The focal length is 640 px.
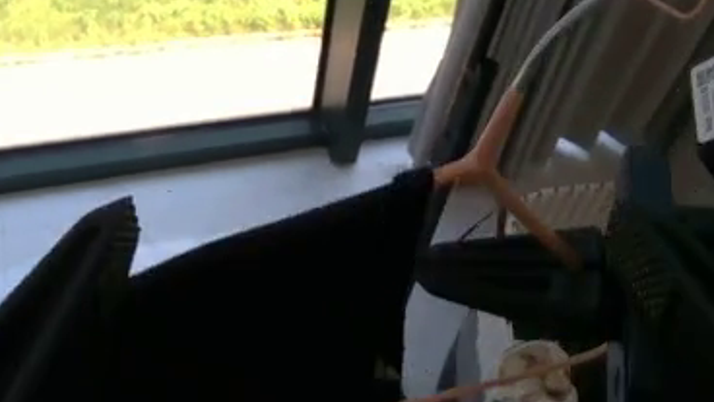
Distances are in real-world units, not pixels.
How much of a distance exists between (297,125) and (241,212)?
0.253m

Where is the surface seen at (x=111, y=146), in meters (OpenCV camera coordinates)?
(-0.506, -0.111, 1.289)

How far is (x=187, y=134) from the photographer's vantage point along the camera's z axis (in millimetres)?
1347

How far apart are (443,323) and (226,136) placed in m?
0.601

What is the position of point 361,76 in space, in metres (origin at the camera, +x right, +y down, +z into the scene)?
(0.009, -0.243, 1.268)

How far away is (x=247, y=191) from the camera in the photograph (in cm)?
134.2

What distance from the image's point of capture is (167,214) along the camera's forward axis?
4.146 feet

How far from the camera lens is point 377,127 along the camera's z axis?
4.921 ft

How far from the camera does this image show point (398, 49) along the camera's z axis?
1514 millimetres

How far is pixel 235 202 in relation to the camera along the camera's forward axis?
4.317 feet

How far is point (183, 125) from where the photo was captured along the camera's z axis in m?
1.379

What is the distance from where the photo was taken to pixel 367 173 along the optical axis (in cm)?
145.0

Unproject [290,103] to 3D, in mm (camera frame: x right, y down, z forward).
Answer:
(-155, -221, 1470)

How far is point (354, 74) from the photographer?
1259mm

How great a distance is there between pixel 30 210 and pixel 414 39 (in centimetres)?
90.9

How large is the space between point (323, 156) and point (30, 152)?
2.012 feet
